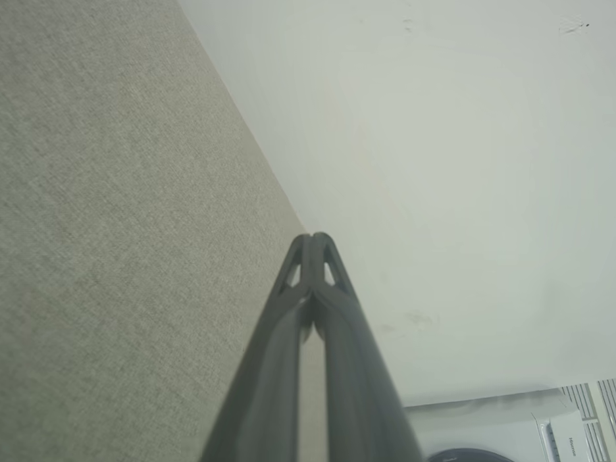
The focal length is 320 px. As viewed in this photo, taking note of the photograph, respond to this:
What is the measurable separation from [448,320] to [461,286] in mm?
131

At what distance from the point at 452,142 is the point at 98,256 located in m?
0.586

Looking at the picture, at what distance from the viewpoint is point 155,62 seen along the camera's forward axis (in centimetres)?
25.6

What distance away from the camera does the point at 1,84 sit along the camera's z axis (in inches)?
5.77

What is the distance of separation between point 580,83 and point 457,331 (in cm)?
66.2

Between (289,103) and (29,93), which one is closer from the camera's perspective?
(29,93)

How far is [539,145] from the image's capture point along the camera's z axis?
0.566 meters

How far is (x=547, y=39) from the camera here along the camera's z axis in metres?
0.467

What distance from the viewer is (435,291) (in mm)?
806

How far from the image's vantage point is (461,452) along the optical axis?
105.4 cm

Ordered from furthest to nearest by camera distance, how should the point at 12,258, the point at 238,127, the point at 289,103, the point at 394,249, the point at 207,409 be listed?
the point at 394,249
the point at 289,103
the point at 238,127
the point at 207,409
the point at 12,258

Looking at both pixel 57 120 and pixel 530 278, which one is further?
pixel 530 278

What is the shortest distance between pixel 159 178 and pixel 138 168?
0.017 metres

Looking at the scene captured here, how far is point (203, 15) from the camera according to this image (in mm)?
509

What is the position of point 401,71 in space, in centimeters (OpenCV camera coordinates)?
(15.7, -26.8, 52.1)

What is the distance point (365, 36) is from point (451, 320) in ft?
2.401

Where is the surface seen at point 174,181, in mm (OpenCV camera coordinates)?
(-96, -36, 237)

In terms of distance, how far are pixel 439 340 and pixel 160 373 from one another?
89.6 cm

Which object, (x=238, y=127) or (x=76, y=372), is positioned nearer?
(x=76, y=372)

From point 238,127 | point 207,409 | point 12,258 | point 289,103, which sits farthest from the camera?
point 289,103

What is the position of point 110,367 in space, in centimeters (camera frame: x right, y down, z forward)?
(-9.6, 6.7, 16.2)

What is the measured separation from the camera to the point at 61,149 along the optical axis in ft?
0.544

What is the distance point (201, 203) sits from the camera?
0.857ft
